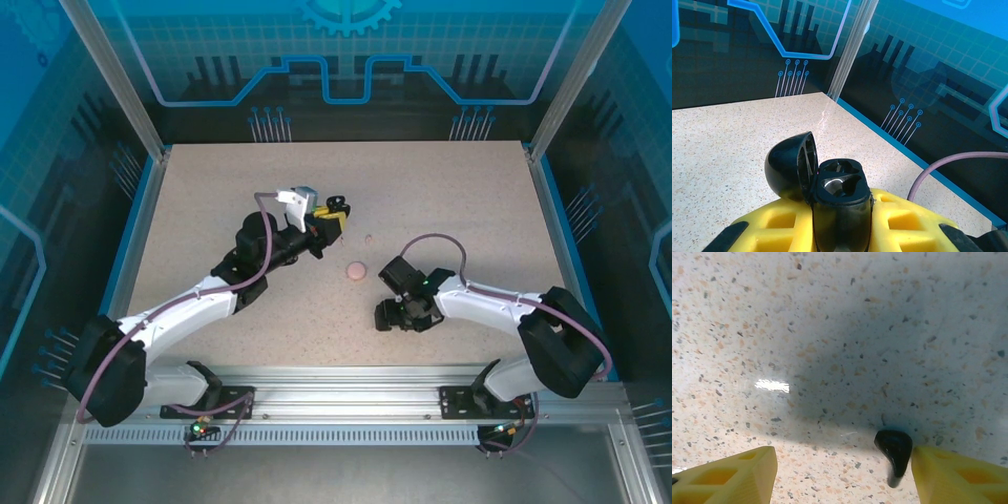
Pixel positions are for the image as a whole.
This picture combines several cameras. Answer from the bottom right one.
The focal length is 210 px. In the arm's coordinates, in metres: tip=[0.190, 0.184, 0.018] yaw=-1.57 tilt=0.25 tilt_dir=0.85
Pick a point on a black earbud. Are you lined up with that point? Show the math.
Black earbud: pixel (895, 453)
Spot straight below the gripper: (847, 444)
Gap right in the image ≈ 0.022 m
Gap up in the image ≈ 0.003 m
Image right, in the arm's axes = (cos(yaw), sin(yaw)) = (cos(-1.57), sin(-1.57)) = (0.001, -1.000)
Image up, in the arm's axes = (-sin(yaw), cos(yaw)) = (1.000, 0.001)
Move = gap right · image right + gap up · image up = 0.022 · (0.001, -1.000) + 0.003 · (1.000, 0.001) = (0.003, -0.022) m
Target = tip + move = (0.190, 0.184) + (0.003, -0.022) = (0.193, 0.162) m
Distance to move = √(0.003² + (-0.022)²) = 0.022 m
Lined up (within 0.02 m)? 0.022 ≥ 0.02, so no
